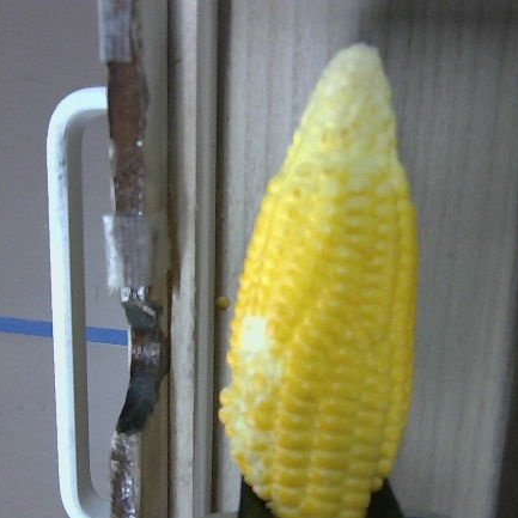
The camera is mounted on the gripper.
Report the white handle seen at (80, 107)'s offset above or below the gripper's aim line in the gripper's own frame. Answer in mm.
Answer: 115 millimeters up
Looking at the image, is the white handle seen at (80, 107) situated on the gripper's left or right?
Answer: Left
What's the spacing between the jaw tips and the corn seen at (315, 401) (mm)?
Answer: 51 millimeters
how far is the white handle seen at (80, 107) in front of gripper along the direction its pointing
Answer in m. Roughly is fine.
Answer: 0.04 meters
